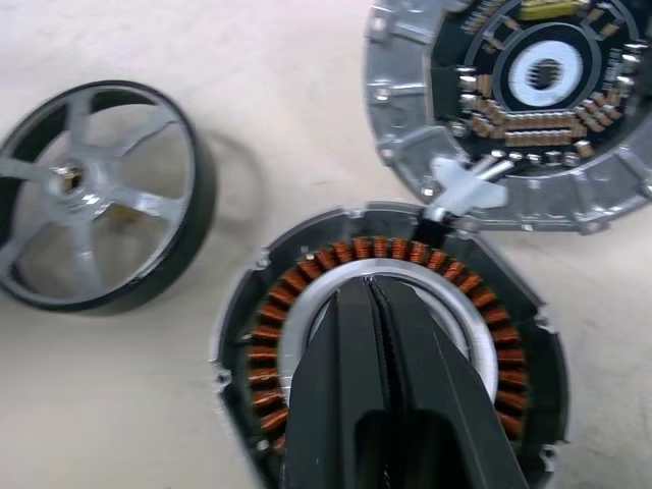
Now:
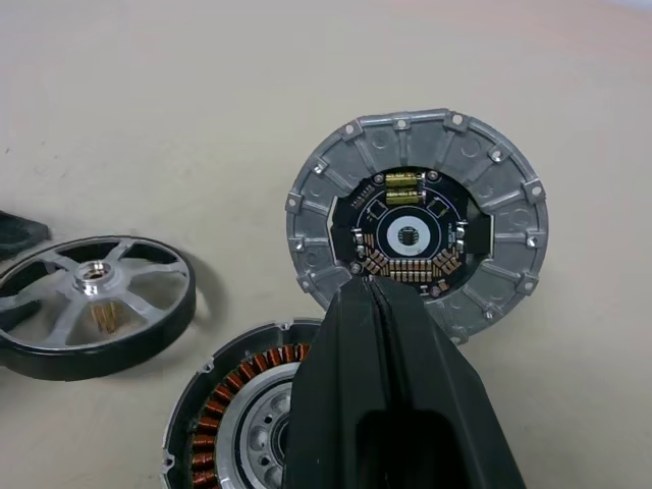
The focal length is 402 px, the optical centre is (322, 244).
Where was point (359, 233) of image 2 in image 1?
[466, 75]
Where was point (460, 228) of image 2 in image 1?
[630, 56]
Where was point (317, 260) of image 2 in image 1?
[405, 117]
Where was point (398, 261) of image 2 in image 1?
[523, 115]
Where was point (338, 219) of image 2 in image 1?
[440, 53]
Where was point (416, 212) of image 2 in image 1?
[564, 33]
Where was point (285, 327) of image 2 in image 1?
[357, 214]
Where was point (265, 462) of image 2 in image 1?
hidden
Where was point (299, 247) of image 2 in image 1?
[380, 97]
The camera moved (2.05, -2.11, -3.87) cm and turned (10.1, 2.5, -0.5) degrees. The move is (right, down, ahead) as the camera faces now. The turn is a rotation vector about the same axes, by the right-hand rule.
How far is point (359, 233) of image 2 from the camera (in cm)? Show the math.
Match in image 1: (466, 75)
Lens distortion: small
With the camera's turn undone = (466, 75) rotated by (-10.1, -2.5, 0.5) degrees = (440, 156)
Parallax in x = 440 - 359 = 81 px
Pixels from centre = 440 - 322 = 118 px
Depth = (focal length * move right - pixels from centre * move ahead) / parallax = (402 * 2.05 - 118 * (-3.87)) / 81 = (824.1 - (-456.66)) / 81 = 1280.76 / 81 = 15.8 cm
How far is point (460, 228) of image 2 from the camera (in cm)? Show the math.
Match in image 1: (630, 56)
Lens distortion: small
With the camera's turn undone = (630, 56) rotated by (-10.1, -2.5, 0.5) degrees = (587, 143)
Parallax in x = 587 - 460 = 127 px
Pixels from centre = 587 - 322 = 265 px
Depth = (focal length * move right - pixels from centre * move ahead) / parallax = (402 * 2.05 - 265 * (-3.87)) / 127 = (824.1 - (-1025.55)) / 127 = 1849.65 / 127 = 14.6 cm
